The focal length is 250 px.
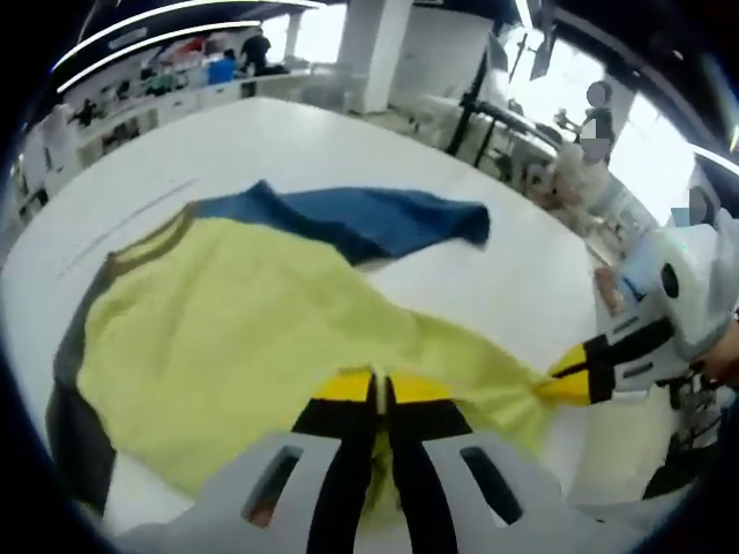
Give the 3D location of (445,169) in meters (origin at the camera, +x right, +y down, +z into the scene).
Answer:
(0.124, -0.195, 0.419)

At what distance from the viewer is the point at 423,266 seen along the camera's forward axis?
231 millimetres

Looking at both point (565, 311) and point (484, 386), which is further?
point (565, 311)

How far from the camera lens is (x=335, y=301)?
0.589 feet

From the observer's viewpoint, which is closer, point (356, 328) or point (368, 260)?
point (356, 328)

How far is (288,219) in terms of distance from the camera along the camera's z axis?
22.2 cm

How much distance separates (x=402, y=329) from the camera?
0.564 ft

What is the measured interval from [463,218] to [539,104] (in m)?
3.738

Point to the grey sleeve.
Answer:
(64, 404)

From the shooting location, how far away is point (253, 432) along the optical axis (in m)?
0.107

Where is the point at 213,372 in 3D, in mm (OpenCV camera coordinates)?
(-107, 63, 123)

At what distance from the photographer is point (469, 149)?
1595 millimetres

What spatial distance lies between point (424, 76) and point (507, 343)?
4788 millimetres

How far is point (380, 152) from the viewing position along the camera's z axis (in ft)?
1.335

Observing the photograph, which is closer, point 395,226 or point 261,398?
point 261,398

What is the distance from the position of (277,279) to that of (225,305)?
4.6 cm

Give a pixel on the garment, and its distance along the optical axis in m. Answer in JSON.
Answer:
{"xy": [231, 335], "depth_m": 0.144}

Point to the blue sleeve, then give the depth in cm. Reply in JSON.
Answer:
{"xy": [370, 217], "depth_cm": 26.1}

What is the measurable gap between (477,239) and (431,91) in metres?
4.549

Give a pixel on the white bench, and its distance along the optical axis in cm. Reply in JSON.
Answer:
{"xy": [531, 277], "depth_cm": 25.7}

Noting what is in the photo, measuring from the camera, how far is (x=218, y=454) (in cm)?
9.1
